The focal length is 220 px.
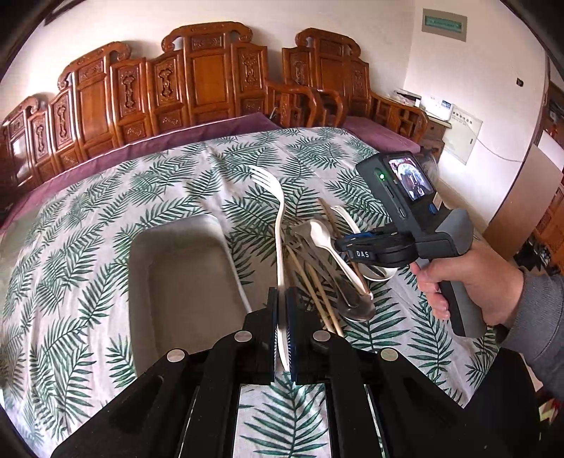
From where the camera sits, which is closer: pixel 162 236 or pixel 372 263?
pixel 372 263

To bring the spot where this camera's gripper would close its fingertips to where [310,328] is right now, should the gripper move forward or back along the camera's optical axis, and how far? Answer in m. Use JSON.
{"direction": "back", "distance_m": 0.044}

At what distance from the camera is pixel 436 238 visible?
0.142 m

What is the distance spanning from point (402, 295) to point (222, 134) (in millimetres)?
957

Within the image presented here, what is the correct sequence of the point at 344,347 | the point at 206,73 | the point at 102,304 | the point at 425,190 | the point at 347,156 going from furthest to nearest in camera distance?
the point at 206,73 > the point at 347,156 > the point at 102,304 > the point at 425,190 > the point at 344,347

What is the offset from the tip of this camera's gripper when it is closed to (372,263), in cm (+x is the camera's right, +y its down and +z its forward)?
(9.0, -1.2, 7.1)

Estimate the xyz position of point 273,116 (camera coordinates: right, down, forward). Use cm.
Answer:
(-4.3, -67.0, 104.5)

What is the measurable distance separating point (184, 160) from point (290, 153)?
0.903 ft

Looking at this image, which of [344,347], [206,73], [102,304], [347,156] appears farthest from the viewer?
[206,73]

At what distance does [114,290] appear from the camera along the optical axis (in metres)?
0.234

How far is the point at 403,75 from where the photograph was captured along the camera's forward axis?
1.340 meters

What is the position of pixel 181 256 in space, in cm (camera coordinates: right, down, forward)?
(-13.9, 2.3, 27.7)

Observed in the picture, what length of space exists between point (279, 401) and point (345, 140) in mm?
709

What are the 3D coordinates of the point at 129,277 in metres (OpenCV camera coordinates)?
(-0.166, 0.041, 0.192)

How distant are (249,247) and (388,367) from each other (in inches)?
10.30

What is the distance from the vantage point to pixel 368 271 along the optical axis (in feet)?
0.922

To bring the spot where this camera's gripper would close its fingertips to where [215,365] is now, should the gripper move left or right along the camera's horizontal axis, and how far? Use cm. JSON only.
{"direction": "left", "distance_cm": 2.3}

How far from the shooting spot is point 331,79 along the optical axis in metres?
1.154

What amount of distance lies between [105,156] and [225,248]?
1098mm

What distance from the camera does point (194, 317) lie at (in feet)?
0.737

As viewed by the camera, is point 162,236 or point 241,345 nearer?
point 241,345

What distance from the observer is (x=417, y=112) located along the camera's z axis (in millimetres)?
982

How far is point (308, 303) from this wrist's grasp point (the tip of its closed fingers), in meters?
0.132

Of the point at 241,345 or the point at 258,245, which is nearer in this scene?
the point at 241,345

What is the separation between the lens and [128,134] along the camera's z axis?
88.9 centimetres

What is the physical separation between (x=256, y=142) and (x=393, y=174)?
0.487 meters

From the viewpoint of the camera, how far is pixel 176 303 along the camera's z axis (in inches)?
9.23
